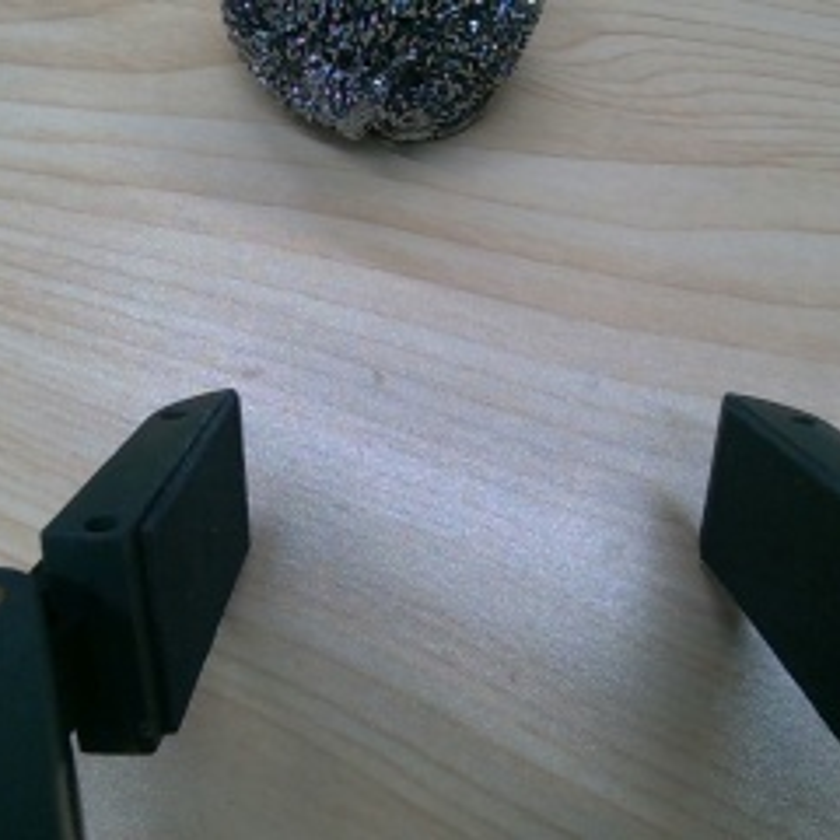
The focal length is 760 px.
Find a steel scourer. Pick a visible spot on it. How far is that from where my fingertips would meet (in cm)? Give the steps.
Where the fingertips would meet: at (474, 478), depth ~ 11.2 cm
Steel scourer: at (386, 57), depth ~ 12.0 cm
Ahead = object depth - fingertip depth = 12.0 - 11.2 = 0.8 cm
Right of the fingertips ~ -1.3 cm
Down from the fingertips ~ -6.6 cm
Total distance = sqrt(ahead**2 + right**2 + down**2) = sqrt(0.8**2 + (-1.3)**2 + (-6.6)**2) = 6.8 cm
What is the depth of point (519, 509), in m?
0.108
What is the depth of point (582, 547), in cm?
10.6
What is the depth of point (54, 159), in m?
0.140
